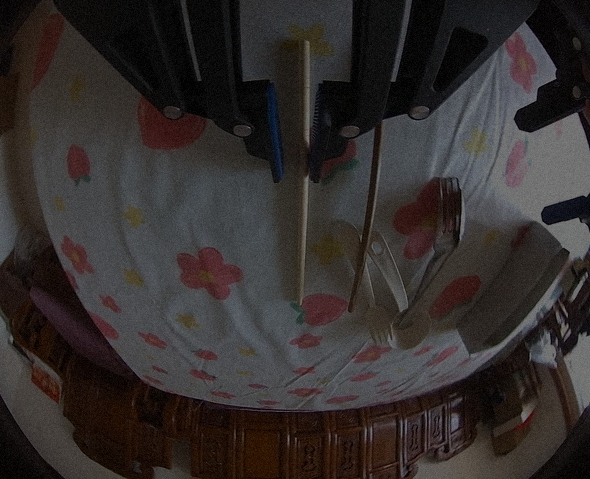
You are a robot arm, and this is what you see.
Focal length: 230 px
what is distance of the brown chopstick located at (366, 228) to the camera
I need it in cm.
In this image, the depth of the brown chopstick located at (366, 228) is roughly 14.6 cm.

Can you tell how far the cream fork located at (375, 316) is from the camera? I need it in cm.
The cream fork located at (375, 316) appears at a camera distance of 20.7 cm.

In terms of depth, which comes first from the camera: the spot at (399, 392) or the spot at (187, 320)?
Out of the spot at (399, 392) and the spot at (187, 320), closest to the camera is the spot at (187, 320).

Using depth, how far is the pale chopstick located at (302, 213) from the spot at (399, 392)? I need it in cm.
Taking depth into account, the pale chopstick located at (302, 213) and the spot at (399, 392) are 61.2 cm apart.

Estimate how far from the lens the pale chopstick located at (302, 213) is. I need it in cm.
Seen from the camera, the pale chopstick located at (302, 213) lies at a depth of 14.3 cm.

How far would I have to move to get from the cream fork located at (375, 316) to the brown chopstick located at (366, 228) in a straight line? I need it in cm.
Going straight from the cream fork located at (375, 316) to the brown chopstick located at (366, 228) covers 11.2 cm.

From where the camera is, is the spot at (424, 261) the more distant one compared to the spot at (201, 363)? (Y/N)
N

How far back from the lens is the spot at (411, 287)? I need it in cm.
The distance from the camera to the spot at (411, 287) is 19.4 cm.

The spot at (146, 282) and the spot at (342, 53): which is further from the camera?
Looking at the spot at (146, 282) and the spot at (342, 53), the one further back is the spot at (146, 282).

